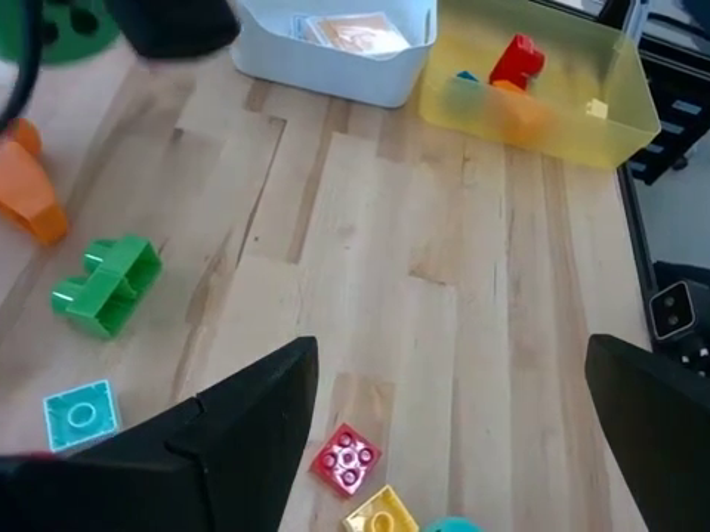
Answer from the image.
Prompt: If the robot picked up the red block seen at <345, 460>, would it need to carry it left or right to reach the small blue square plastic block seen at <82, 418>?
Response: left

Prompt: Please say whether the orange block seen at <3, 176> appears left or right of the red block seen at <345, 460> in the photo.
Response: left

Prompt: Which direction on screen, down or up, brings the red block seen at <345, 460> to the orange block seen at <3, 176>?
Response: up

